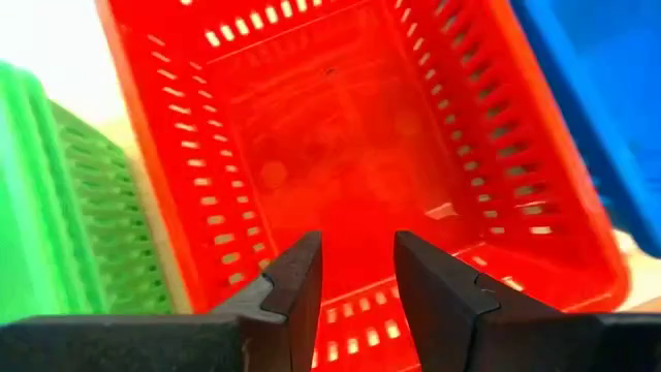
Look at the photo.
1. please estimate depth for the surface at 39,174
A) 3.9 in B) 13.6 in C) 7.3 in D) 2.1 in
A
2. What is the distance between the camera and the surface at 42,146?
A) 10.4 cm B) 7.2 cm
A
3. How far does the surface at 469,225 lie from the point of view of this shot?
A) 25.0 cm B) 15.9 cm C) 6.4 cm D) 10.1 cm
B
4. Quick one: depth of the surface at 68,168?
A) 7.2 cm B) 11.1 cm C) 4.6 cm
B
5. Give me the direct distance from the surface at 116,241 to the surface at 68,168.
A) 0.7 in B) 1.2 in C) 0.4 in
B
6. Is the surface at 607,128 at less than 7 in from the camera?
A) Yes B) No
A
